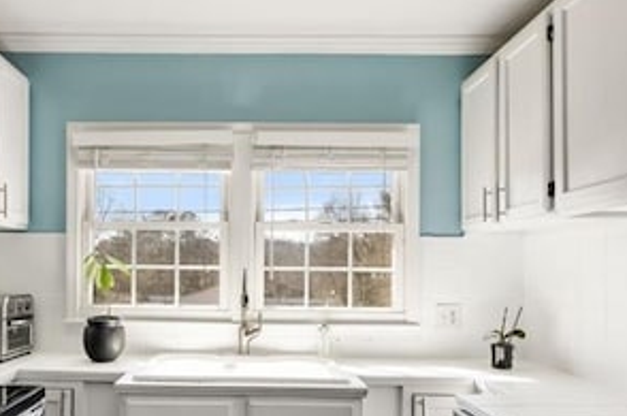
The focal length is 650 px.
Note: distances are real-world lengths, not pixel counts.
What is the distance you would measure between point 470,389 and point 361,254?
923 mm

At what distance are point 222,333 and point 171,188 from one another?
2.51ft

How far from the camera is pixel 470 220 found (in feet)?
10.2

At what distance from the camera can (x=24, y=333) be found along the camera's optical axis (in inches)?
110

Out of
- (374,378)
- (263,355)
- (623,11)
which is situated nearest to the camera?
(623,11)

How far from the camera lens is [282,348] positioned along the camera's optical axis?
309 centimetres

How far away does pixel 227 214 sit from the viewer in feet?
10.5

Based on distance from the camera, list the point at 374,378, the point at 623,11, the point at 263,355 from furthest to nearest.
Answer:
the point at 263,355 > the point at 374,378 > the point at 623,11

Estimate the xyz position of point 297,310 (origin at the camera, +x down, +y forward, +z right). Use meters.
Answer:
(0.50, 3.15, -0.09)

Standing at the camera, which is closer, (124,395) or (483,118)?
(124,395)

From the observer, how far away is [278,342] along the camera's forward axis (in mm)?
3091

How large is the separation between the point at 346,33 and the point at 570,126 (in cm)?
124

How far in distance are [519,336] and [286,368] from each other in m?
1.02

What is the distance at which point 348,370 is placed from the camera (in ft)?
8.93

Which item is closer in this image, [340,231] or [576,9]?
[576,9]

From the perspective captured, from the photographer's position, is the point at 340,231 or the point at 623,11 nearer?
the point at 623,11

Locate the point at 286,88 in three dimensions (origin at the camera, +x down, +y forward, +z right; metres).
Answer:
(-0.56, 3.22, -0.15)

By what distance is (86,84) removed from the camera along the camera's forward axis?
312 centimetres

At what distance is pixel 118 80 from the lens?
313cm

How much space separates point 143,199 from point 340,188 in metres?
0.98

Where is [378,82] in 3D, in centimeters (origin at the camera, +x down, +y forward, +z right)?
(-59, 327, 29)

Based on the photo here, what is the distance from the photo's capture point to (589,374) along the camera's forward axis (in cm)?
264

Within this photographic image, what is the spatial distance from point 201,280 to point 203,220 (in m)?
0.30
